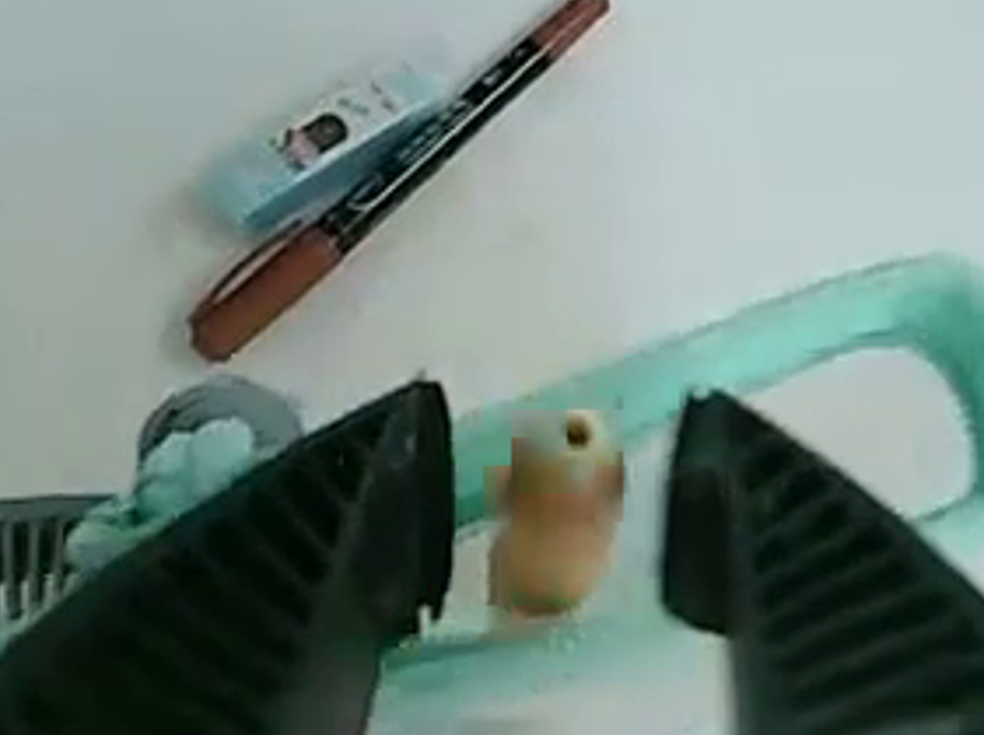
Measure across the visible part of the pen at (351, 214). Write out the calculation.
Physical span ~ 13.8 cm
Edge pixels: (192, 345), (607, 6)
Apparent span = sqrt((607 - 192)**2 + (345 - 6)**2) = 536 px
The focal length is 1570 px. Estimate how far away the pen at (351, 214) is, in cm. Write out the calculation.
Distance from the camera = focal length * physical span / apparent span = 1570 * 13.8 / 536 = 40.4 cm
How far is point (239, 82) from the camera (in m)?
0.416
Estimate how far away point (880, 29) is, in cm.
43.0
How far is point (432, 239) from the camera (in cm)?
39.9
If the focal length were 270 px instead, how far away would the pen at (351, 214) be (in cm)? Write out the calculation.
Distance from the camera = focal length * physical span / apparent span = 270 * 13.8 / 536 = 7.0 cm
